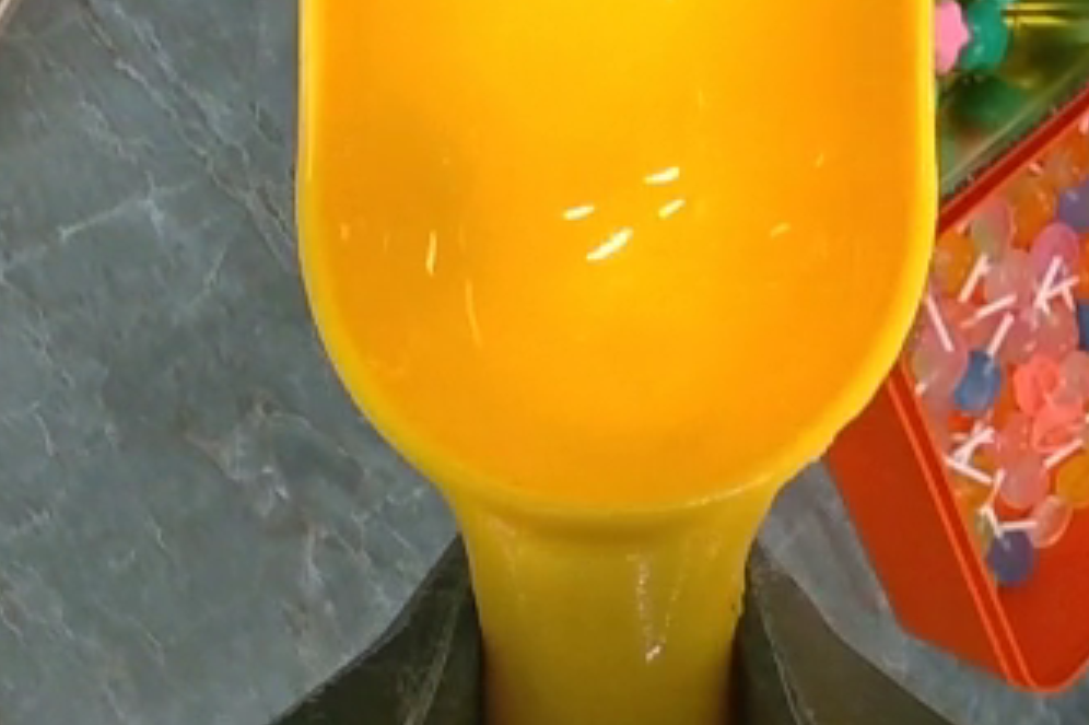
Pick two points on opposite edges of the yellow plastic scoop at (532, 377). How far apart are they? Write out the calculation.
True span ~ 4.8 cm
Edge pixels: (342, 377), (883, 377)
Span in the image = 883 - 342 = 541 px
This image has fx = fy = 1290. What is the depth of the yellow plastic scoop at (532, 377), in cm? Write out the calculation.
Depth = focal length * true span / span in the image = 1290 * 4.8 / 541 = 11.4 cm
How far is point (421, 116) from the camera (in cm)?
12.0
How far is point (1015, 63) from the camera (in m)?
0.42
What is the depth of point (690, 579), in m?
0.12
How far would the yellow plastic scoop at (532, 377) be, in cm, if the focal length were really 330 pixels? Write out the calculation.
Depth = focal length * true span / span in the image = 330 * 4.8 / 541 = 2.9 cm
